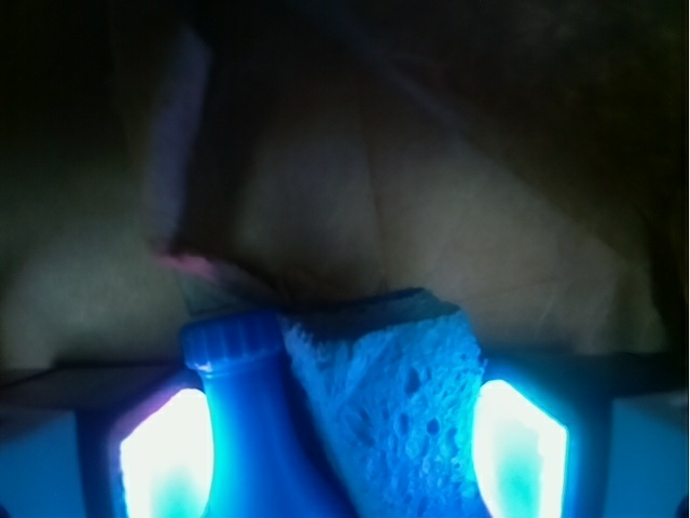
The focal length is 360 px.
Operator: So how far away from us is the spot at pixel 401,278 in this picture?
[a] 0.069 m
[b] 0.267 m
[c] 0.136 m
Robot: a
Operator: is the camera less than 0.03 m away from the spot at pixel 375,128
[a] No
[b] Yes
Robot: a
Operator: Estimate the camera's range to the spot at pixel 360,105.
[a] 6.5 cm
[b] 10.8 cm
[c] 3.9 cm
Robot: a
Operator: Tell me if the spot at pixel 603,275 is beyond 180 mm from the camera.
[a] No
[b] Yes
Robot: a
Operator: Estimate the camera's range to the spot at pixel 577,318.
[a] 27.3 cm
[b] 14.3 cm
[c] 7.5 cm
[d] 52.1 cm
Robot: c
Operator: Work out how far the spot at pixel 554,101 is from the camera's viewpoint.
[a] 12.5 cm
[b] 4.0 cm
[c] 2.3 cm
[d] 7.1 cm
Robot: d
